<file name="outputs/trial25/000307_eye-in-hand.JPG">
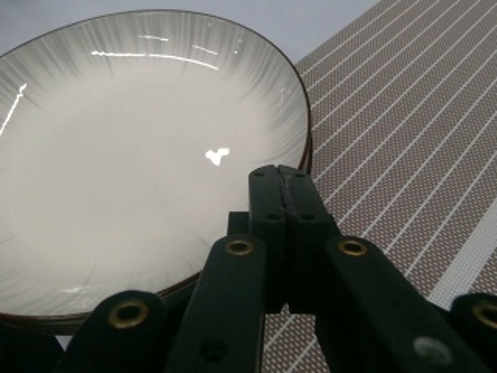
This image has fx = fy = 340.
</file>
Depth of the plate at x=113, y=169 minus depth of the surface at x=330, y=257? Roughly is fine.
5 in.

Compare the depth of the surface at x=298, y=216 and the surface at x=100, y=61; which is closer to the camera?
The surface at x=298, y=216 sits closer.

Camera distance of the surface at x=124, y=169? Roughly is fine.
Roughly 8 in from the viewpoint.

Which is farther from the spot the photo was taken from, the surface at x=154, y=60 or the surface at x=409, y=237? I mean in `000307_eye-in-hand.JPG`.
The more distant is the surface at x=154, y=60.

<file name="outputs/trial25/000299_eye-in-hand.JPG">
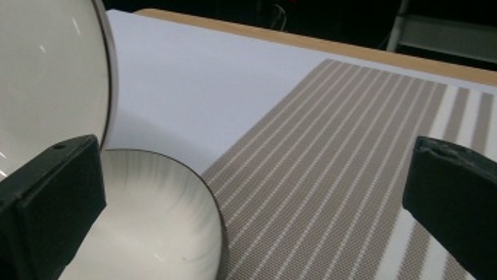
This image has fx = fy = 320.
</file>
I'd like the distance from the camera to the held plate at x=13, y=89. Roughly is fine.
Its depth is about 8 in.

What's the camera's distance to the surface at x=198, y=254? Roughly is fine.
Its depth is about 8 in.

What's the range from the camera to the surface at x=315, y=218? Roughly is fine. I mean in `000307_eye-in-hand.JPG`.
I'd estimate 3 in.

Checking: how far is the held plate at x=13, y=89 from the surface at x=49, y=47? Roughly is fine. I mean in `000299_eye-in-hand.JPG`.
About 2 in, straight-line.

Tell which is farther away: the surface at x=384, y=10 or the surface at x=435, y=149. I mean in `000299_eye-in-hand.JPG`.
The surface at x=384, y=10.

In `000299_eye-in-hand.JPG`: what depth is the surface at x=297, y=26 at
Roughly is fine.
About 72 in from the camera.

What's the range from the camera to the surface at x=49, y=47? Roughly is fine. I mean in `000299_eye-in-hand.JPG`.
I'd say 8 in.

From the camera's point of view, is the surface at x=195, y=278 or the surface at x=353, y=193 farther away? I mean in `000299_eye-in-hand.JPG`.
The surface at x=353, y=193 is deeper.

